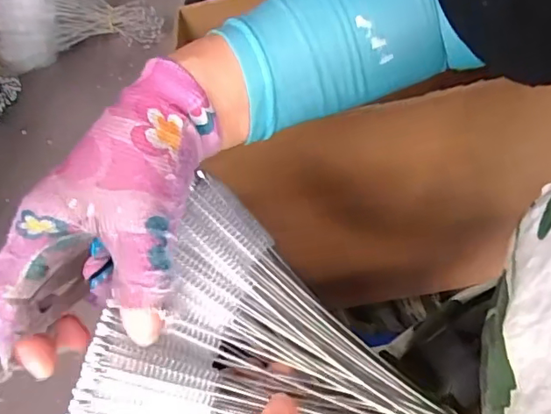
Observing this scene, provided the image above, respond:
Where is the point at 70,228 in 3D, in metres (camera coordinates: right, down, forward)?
(-0.091, 0.010, 0.231)

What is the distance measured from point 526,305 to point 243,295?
12.5cm

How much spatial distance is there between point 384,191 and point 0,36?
53.4 cm

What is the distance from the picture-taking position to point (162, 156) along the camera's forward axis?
0.24 m

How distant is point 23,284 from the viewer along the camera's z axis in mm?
230

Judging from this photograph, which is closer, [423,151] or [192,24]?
[423,151]

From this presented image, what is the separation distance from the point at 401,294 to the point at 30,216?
74.9 cm

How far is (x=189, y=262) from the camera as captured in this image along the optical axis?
0.848 ft

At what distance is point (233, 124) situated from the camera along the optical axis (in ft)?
0.94

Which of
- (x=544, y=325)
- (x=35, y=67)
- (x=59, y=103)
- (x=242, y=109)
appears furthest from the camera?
(x=35, y=67)

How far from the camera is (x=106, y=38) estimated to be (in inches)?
28.32

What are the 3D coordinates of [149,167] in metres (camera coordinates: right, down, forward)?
(-0.056, -0.017, 0.232)

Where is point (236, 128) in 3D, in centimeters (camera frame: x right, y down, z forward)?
(-2.2, -4.2, 28.9)

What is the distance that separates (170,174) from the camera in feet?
0.77

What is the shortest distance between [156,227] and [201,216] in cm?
4.7

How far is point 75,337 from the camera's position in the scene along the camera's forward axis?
0.25 meters

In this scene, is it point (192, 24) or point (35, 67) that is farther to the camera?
point (192, 24)

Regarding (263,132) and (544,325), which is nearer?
(544,325)

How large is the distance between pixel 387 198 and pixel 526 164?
175 mm

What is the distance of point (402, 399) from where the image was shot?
292mm

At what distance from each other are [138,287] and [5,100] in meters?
0.53

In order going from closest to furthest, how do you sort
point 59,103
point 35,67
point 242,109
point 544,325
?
point 544,325
point 242,109
point 59,103
point 35,67

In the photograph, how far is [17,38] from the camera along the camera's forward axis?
0.67m
